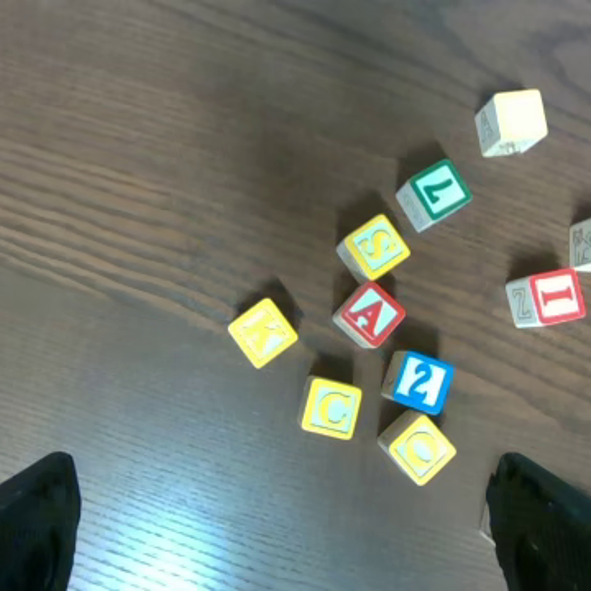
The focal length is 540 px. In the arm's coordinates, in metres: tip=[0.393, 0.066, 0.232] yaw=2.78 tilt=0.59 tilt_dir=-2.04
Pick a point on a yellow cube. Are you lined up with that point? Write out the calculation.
Yellow cube: at (263, 334)
Going straight down, the gripper lands at: (249, 400)
Offset right in the image ≈ 0.006 m
Offset up in the image ≈ 0.040 m
Image right, in the arm's axes = (cos(yaw), sin(yaw)) = (cos(2.78), sin(2.78)) = (-0.935, 0.354)
Image up, in the arm's axes = (-sin(yaw), cos(yaw)) = (-0.354, -0.935)
Move = offset right × image right + offset up × image up = 0.006 × (-0.935, 0.354) + 0.040 × (-0.354, -0.935) = (-0.020, -0.035) m
Target = tip + move = (0.393, 0.066) + (-0.020, -0.035) = (0.373, 0.031) m
Distance to move = √((-0.020)² + (-0.035)²) = 0.040 m
Lined up (within 0.02 m)? 0.040 ≥ 0.02, so no
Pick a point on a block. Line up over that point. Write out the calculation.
Block: at (511, 117)
Going straight down, the gripper lands at: (249, 400)
Offset right in the image ≈ 0.158 m
Offset up in the image ≈ 0.173 m
Image right, in the arm's axes = (cos(yaw), sin(yaw)) = (cos(2.78), sin(2.78)) = (-0.935, 0.354)
Image up, in the arm's axes = (-sin(yaw), cos(yaw)) = (-0.354, -0.935)
Move = offset right × image right + offset up × image up = 0.158 × (-0.935, 0.354) + 0.173 × (-0.354, -0.935) = (-0.209, -0.106) m
Target = tip + move = (0.393, 0.066) + (-0.209, -0.106) = (0.184, -0.040) m
Distance to move = √((-0.209)² + (-0.106)²) = 0.234 m
Lined up before moving (within 0.02 m)? 0.234 ≥ 0.02, so no
